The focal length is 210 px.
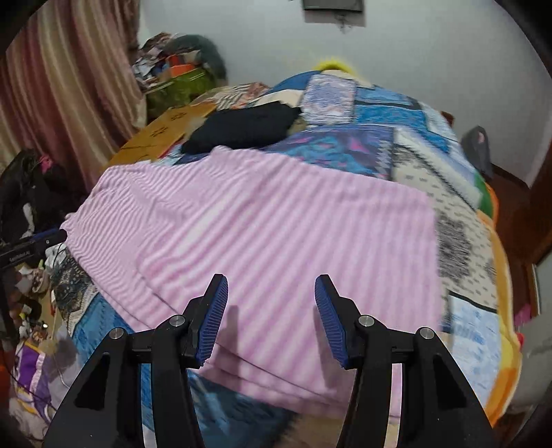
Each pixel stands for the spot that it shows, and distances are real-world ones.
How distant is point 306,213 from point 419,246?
0.405 ft

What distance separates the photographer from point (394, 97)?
1.725 feet

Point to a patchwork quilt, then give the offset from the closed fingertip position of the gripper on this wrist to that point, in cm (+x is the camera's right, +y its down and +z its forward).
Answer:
[397,152], offset (19.1, -15.3, 13.7)

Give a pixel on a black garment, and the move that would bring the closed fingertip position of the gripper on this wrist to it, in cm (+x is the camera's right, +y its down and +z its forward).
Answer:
[242, 128], offset (-6.2, -25.5, 29.2)

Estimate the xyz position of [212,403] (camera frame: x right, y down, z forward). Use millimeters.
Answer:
(-39, 118, 104)

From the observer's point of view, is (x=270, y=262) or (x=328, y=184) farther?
(x=328, y=184)

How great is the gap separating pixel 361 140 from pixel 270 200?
0.18 m

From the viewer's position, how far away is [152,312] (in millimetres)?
156

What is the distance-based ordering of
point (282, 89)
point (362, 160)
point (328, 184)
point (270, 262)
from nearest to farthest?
1. point (270, 262)
2. point (328, 184)
3. point (362, 160)
4. point (282, 89)

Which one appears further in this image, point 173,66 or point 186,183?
point 173,66

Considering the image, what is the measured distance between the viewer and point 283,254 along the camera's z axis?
0.19 m

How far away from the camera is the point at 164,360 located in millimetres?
54

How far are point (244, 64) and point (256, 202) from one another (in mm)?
1693

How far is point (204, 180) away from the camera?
29.1 cm

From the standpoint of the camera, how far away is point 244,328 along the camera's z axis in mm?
138

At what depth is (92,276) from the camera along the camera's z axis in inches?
8.09

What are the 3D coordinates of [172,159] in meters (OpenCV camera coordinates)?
(-0.213, -0.153, 0.414)

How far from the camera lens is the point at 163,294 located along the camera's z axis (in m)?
0.17

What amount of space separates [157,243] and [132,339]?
0.17 metres
